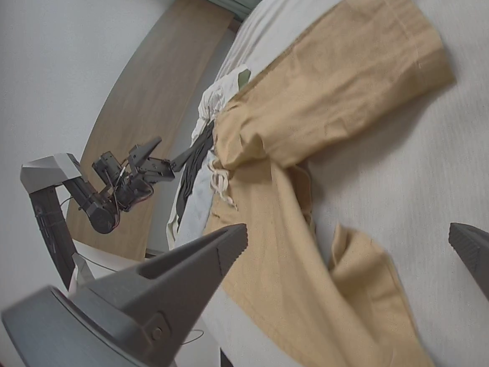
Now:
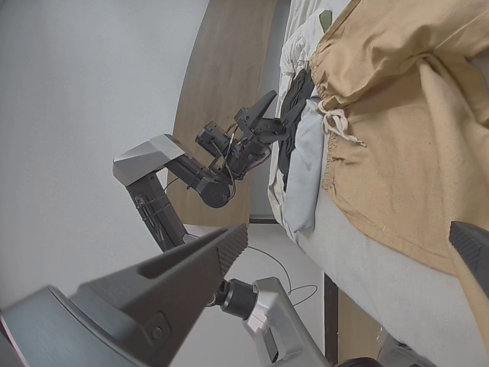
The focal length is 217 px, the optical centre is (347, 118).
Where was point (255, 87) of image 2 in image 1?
[176, 119]
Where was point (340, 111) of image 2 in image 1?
[226, 172]
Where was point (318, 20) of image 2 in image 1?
[237, 77]
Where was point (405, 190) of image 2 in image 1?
[251, 257]
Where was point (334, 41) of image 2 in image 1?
[240, 104]
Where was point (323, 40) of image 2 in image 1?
[232, 100]
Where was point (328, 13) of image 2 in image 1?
[247, 73]
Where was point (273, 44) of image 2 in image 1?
[205, 80]
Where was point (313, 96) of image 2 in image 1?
[212, 149]
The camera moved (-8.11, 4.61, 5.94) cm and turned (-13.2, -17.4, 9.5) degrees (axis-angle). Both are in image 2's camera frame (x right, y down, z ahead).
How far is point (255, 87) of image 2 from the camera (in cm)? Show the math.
In image 1: (176, 119)
Lens distortion: too large to triangulate
Depth ≈ 103.7 cm
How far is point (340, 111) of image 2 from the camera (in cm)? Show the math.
In image 1: (226, 172)
Lens distortion: too large to triangulate
Depth ≈ 37.1 cm
